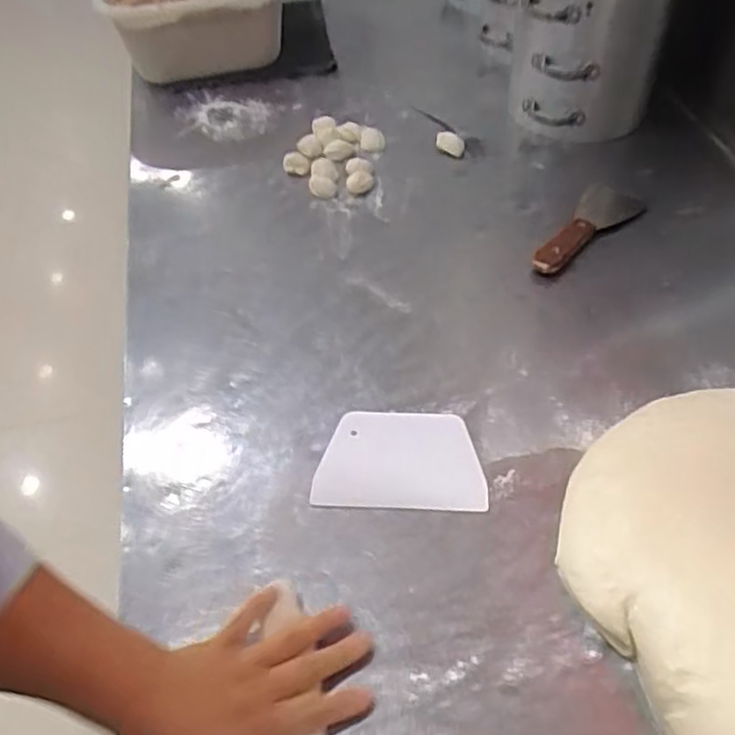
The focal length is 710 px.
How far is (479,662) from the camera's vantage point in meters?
0.514

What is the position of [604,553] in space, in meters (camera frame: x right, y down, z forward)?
(0.176, 0.138, 0.525)

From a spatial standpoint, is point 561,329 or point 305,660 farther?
point 561,329

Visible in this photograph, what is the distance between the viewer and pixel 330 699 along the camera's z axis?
1.620 feet

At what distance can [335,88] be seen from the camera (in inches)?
43.52

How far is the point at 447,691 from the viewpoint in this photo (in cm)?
50.3

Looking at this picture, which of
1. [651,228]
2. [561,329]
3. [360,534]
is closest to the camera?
[360,534]

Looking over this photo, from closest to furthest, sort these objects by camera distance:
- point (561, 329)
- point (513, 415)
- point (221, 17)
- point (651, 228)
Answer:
point (513, 415) → point (561, 329) → point (651, 228) → point (221, 17)

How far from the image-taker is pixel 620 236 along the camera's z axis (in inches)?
32.44

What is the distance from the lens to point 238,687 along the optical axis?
0.465 metres

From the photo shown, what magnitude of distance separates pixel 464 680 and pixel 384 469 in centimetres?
18.8

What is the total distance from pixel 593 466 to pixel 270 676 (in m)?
0.310

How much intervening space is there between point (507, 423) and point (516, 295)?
0.582ft

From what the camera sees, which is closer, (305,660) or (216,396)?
(305,660)

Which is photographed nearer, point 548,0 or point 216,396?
point 216,396

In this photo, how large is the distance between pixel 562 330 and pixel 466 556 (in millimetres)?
279

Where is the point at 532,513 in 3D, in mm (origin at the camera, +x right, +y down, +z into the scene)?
(138, 123, 592)

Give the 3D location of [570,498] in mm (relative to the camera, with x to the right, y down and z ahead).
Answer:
(166, 108, 580)

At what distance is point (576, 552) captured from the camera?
0.539m

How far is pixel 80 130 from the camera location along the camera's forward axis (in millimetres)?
1096

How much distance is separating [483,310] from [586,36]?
39.7 cm

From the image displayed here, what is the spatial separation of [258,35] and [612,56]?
52.2 centimetres

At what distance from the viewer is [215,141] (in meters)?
1.009
